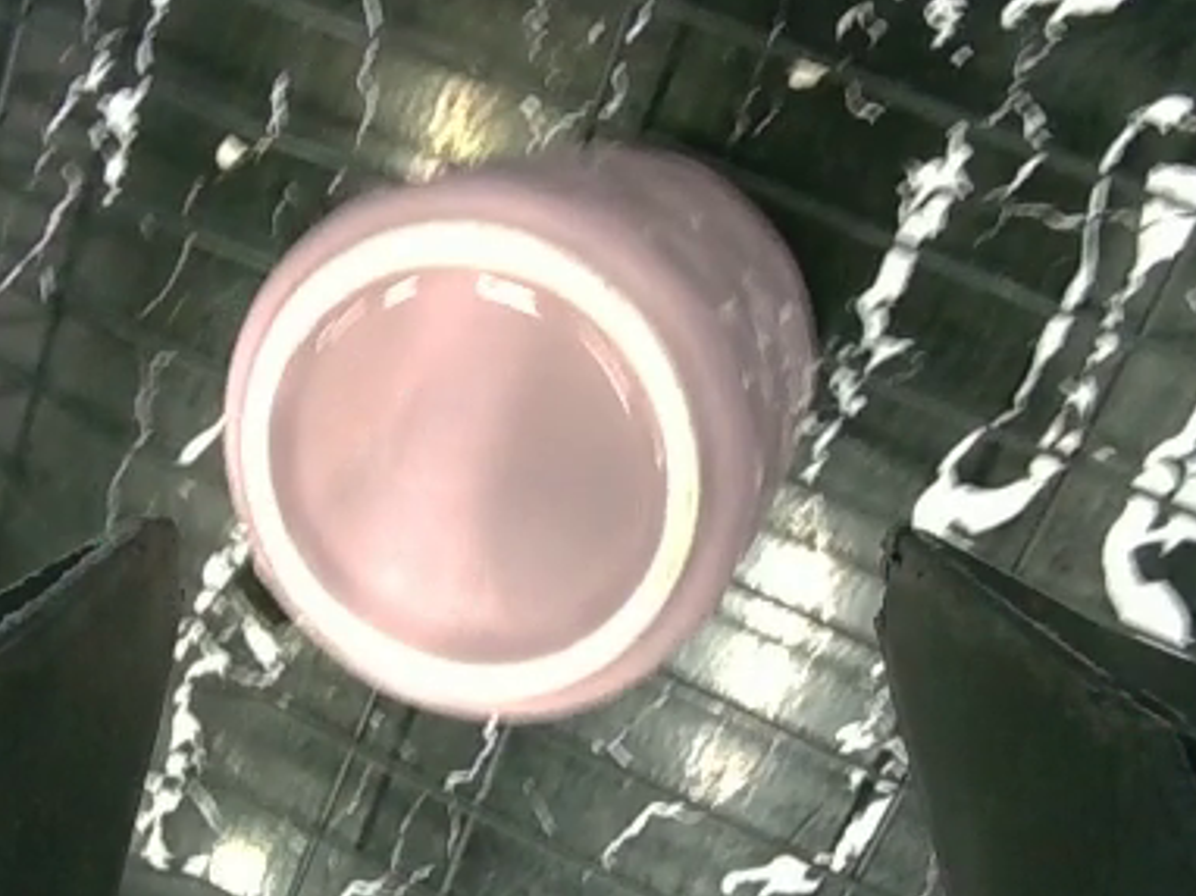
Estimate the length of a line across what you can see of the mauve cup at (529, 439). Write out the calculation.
True size ≈ 7.9 cm
Opposite edges: (463, 174), (595, 703)
Apparent size = √((595 - 463)² + (703 - 174)²) = 545 px
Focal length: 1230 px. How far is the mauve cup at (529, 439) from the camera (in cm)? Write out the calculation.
Distance from the camera = focal length × true size / apparent size = 1230 × 7.9 / 545 = 17.8 cm
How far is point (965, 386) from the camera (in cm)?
26.3
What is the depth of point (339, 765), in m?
0.321
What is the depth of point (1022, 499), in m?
0.265
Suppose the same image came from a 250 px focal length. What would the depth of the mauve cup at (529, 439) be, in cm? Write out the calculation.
Distance from the camera = focal length × true size / apparent size = 250 × 7.9 / 545 = 3.6 cm
